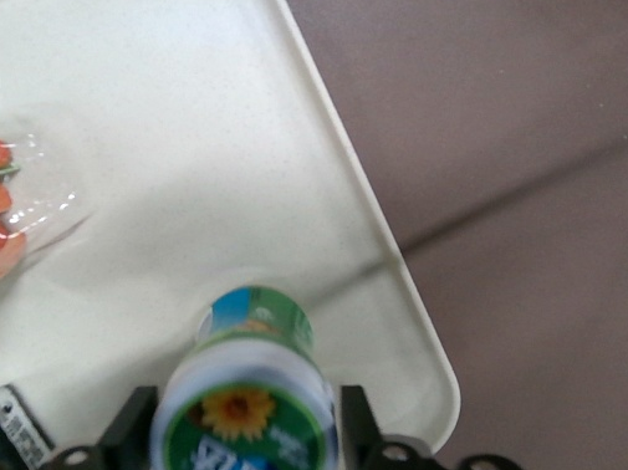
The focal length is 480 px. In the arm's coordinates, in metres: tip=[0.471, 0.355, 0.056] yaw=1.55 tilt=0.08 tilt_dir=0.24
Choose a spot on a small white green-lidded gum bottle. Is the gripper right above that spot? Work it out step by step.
Small white green-lidded gum bottle: pixel (246, 428)
Where the gripper would land: (252, 402)
Error right in the picture ≈ 0.000 m
Error up in the picture ≈ 0.005 m (measured in the arm's xy plane; from this camera angle, the point appears below the landing spot)
Picture right, in the arm's axes = (cos(yaw), sin(yaw)) = (cos(1.55), sin(1.55)) = (0.021, 1.000)
Picture up, in the arm's axes = (-sin(yaw), cos(yaw)) = (-1.000, 0.021)
Move = error right × picture right + error up × picture up = 0.000 × (0.021, 1.000) + 0.005 × (-1.000, 0.021) = (-0.005, 0.000) m
New position = tip + move = (0.471, 0.355) + (-0.005, 0.000) = (0.466, 0.355) m
Distance to move = √((-0.005)² + 0.000²) = 0.005 m
Lined up (within 0.02 m)? 0.005 < 0.02, so yes
